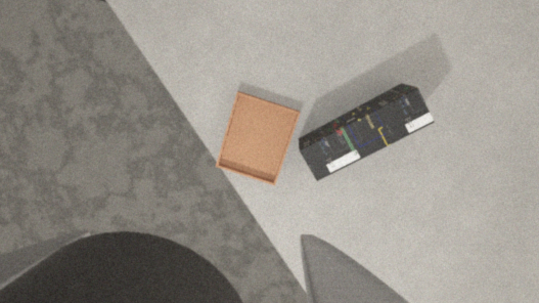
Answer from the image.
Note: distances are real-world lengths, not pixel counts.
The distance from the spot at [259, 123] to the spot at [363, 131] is 4 inches.
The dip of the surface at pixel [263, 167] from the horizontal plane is 0 degrees.
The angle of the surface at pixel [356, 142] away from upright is 90 degrees.
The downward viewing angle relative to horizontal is 73 degrees.
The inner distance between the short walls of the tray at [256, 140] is 3 inches.
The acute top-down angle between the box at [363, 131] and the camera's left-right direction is 30 degrees.
